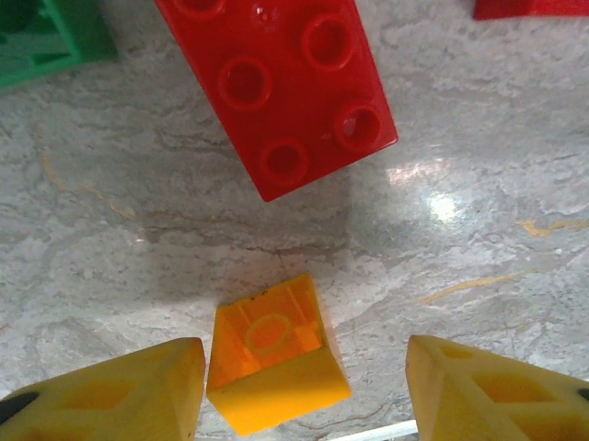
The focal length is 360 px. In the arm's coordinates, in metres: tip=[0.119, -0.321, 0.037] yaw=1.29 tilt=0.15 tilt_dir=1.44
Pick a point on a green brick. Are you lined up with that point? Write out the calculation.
Green brick: pixel (48, 36)
Where the gripper would land: (304, 356)
Gap right in the picture ~ -0.041 m
Gap up in the picture ~ 0.074 m
Picture right, in the arm's axes = (cos(yaw), sin(yaw)) = (cos(1.29), sin(1.29)) = (0.277, 0.961)
Picture up, in the arm's axes = (-sin(yaw), cos(yaw)) = (-0.961, 0.277)
Move = gap right * picture right + gap up * picture up = -0.041 * (0.277, 0.961) + 0.074 * (-0.961, 0.277) = (-0.082, -0.019) m
Goal = tip + move = (0.119, -0.321) + (-0.082, -0.019) = (0.037, -0.340) m
Length of the move = sqrt((-0.082)**2 + (-0.019)**2) = 0.084 m
Lined up (within 0.02 m)? 0.084 >= 0.02, so no
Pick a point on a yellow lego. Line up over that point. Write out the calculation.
Yellow lego: pixel (274, 372)
Where the gripper would land: (304, 356)
Gap right in the picture ~ -0.008 m
Gap up in the picture ~ 0.003 m
Picture right, in the arm's axes = (cos(yaw), sin(yaw)) = (cos(1.29), sin(1.29)) = (0.277, 0.961)
Picture up, in the arm's axes = (-sin(yaw), cos(yaw)) = (-0.961, 0.277)
Move = gap right * picture right + gap up * picture up = -0.008 * (0.277, 0.961) + 0.003 * (-0.961, 0.277) = (-0.005, -0.007) m
Goal = tip + move = (0.119, -0.321) + (-0.005, -0.007) = (0.114, -0.328) m
Length of the move = sqrt((-0.005)**2 + (-0.007)**2) = 0.009 m
Lined up already (within 0.02 m)? 0.009 < 0.02, so yes
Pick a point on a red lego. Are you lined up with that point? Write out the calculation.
Red lego: pixel (285, 69)
Where the gripper would land: (304, 356)
Gap right in the picture ~ -0.003 m
Gap up in the picture ~ 0.069 m
Picture right, in the arm's axes = (cos(yaw), sin(yaw)) = (cos(1.29), sin(1.29)) = (0.277, 0.961)
Picture up, in the arm's axes = (-sin(yaw), cos(yaw)) = (-0.961, 0.277)
Move = gap right * picture right + gap up * picture up = -0.003 * (0.277, 0.961) + 0.069 * (-0.961, 0.277) = (-0.067, 0.016) m
Goal = tip + move = (0.119, -0.321) + (-0.067, 0.016) = (0.052, -0.305) m
Length of the move = sqrt((-0.067)**2 + 0.016**2) = 0.069 m
Lined up (within 0.02 m)? 0.069 >= 0.02, so no
